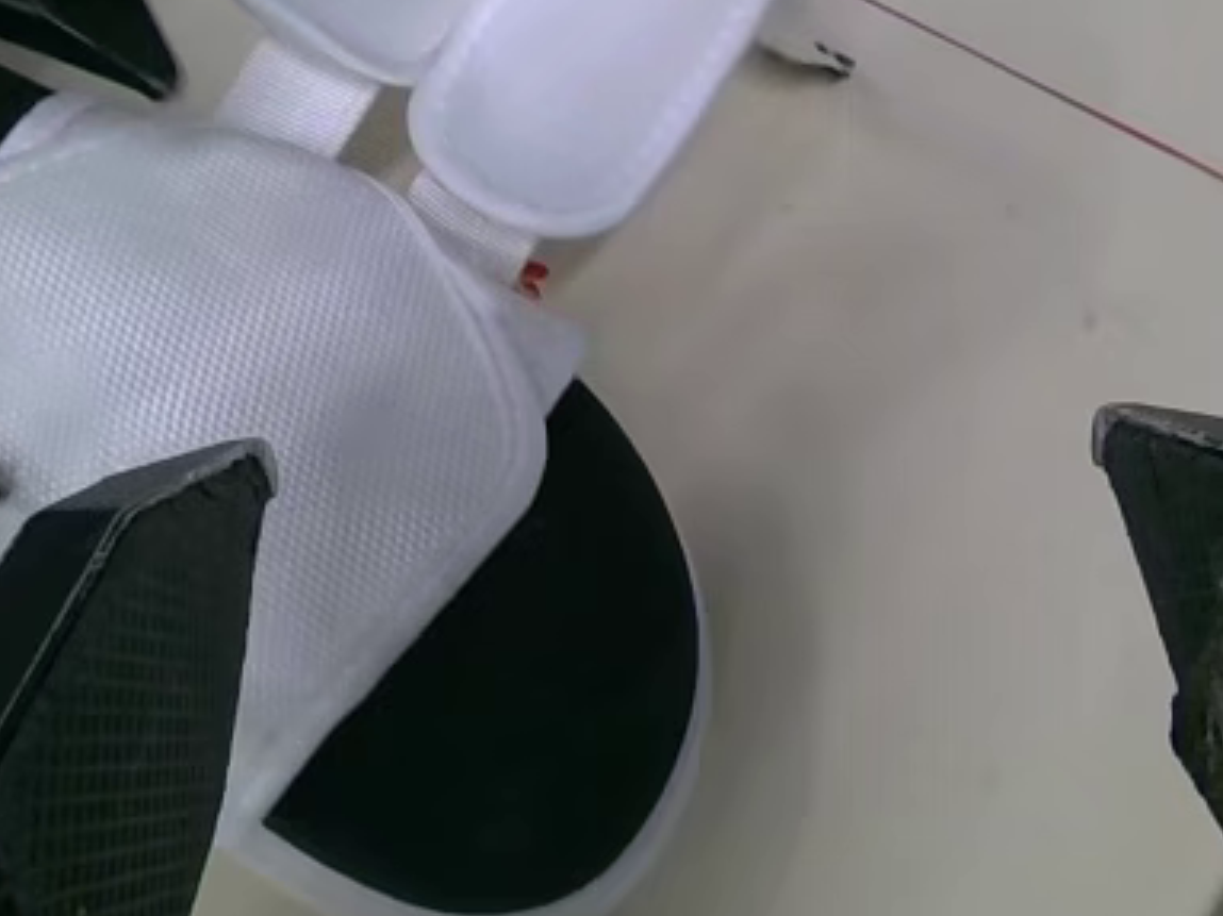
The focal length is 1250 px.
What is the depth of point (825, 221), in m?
0.280
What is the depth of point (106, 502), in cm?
8.1
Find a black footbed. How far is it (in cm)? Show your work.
Pixel: (509, 758)
Edge pixels: (402, 898), (670, 516)
Size in pixels = sqrt((670 - 402)^2 + (898 - 516)^2) = 467 px
Real size: about 7.1 cm
Distance = focal length * real size / size in pixels = 1250 * 7.1 / 467 = 19.0 cm
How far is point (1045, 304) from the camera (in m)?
0.271
